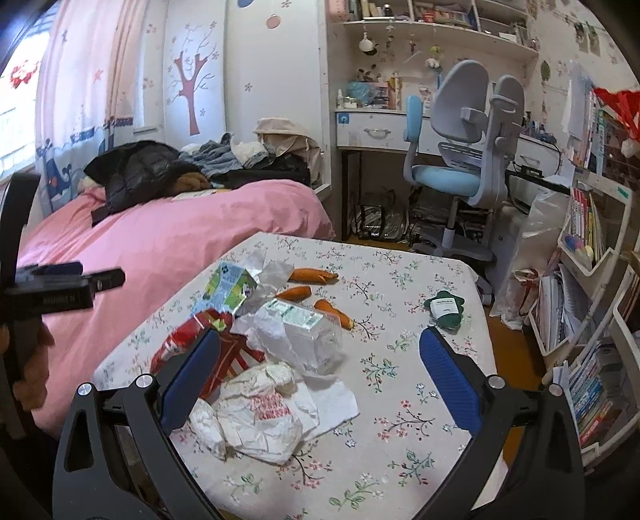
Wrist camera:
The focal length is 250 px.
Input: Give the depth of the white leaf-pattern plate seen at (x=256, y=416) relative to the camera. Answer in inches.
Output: This image doesn't seem to have a white leaf-pattern plate in it.
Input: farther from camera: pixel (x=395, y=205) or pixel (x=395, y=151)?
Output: Pixel (x=395, y=205)
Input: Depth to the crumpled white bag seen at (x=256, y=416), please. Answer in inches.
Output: About 7.4 inches
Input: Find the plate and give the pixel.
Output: This photo doesn't show any plate.
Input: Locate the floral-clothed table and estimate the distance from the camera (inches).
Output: (x=404, y=404), 8.5 inches
